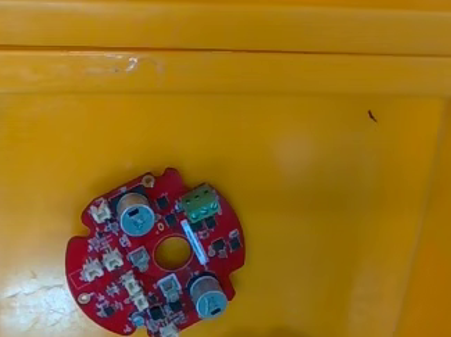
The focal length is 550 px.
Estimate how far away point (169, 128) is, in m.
0.260
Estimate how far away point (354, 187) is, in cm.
28.2
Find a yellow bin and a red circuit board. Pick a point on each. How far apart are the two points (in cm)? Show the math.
Yellow bin: pixel (355, 57), depth ≈ 18.9 cm
Red circuit board: pixel (89, 275), depth ≈ 26.9 cm
Gap across the image ≈ 14.2 cm
Depth gap = 26.9 - 18.9 = 8.0 cm
Straight-line distance = sqrt(gap across the image^2 + depth gap^2) = sqrt(14.2^2 + 8.0^2) = 16.3 cm
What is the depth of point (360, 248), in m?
0.297
